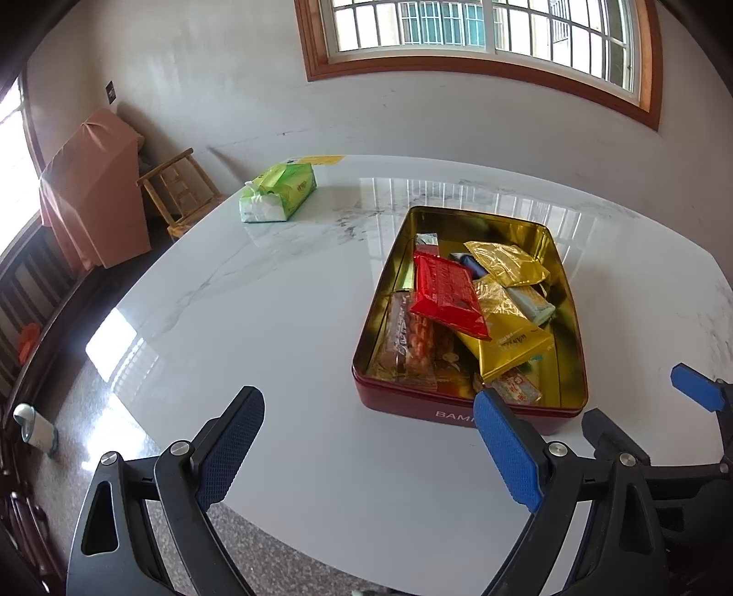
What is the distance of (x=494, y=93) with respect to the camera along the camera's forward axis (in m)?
0.749

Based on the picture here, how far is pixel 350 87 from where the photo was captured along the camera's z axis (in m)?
0.901

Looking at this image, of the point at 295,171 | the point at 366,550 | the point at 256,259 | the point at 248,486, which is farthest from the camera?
the point at 295,171

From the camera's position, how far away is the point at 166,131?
124.1 centimetres

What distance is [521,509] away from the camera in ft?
0.475

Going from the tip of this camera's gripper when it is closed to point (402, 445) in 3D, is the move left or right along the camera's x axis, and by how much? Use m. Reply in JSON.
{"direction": "right", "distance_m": 0.027}

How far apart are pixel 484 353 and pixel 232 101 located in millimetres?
1603

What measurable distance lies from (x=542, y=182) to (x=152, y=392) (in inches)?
29.98

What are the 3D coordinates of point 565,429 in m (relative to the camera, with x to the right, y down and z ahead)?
(0.164, 0.099, 0.176)

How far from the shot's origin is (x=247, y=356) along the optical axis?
0.265 meters

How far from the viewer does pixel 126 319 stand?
1.069 feet

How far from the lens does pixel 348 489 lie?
0.579ft

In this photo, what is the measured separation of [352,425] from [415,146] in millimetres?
1153

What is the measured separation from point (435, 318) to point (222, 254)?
14.05 inches

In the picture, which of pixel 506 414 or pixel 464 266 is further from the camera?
pixel 464 266

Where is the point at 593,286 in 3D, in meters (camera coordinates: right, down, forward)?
(0.288, -0.030, 0.274)

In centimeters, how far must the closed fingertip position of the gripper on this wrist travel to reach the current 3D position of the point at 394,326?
9.0

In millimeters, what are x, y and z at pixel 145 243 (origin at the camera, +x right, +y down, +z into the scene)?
(-1586, -476, 1510)

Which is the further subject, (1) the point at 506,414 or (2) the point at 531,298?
(2) the point at 531,298

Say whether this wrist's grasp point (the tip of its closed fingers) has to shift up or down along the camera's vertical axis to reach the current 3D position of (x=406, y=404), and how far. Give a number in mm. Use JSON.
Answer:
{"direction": "down", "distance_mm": 32}

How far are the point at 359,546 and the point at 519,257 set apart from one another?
303 millimetres

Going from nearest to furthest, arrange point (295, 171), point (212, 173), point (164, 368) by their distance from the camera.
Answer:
point (164, 368), point (295, 171), point (212, 173)

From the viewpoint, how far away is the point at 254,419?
0.314ft

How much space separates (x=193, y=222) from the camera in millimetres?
1222

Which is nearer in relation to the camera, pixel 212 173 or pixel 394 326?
pixel 394 326

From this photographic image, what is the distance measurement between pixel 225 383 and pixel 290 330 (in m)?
0.088

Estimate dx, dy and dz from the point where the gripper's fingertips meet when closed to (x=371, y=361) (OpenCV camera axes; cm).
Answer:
(0.3, 0.4, 7.5)
